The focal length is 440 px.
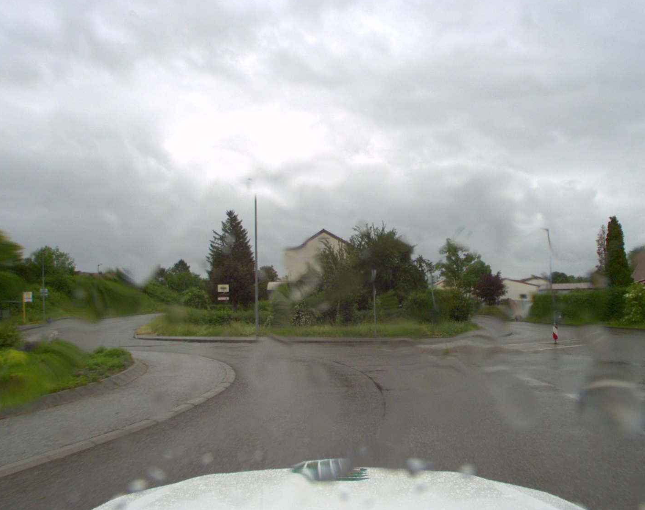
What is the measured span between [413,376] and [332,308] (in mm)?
18717

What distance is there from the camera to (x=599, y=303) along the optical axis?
32188mm

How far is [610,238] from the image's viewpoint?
1254 inches

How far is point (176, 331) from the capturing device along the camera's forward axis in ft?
90.6

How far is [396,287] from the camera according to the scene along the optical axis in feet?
111

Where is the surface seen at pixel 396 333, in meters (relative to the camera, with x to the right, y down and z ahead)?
(3.82, 4.02, 22.67)

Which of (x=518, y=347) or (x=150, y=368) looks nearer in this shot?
(x=150, y=368)

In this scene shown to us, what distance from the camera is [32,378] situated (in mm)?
7192

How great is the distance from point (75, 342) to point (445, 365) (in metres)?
8.93

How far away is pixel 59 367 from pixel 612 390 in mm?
10782

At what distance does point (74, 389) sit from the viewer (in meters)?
6.96

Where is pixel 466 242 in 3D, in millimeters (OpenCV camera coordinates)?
(25978, -1983, 80043)

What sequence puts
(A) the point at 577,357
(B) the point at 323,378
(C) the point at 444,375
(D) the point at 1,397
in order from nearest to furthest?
(D) the point at 1,397 → (B) the point at 323,378 → (C) the point at 444,375 → (A) the point at 577,357

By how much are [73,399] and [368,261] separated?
29.7 m

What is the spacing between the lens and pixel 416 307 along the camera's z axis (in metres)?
28.1

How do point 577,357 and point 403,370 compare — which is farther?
point 577,357

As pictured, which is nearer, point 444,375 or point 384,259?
point 444,375

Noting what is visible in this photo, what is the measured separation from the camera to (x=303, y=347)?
1606cm

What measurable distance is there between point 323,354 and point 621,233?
28.1 meters

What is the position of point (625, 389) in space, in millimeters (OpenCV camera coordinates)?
(5283, 2322, 7505)

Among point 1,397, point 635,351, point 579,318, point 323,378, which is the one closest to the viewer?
point 1,397

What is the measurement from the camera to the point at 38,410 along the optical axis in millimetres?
5798

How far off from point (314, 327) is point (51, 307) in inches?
1978
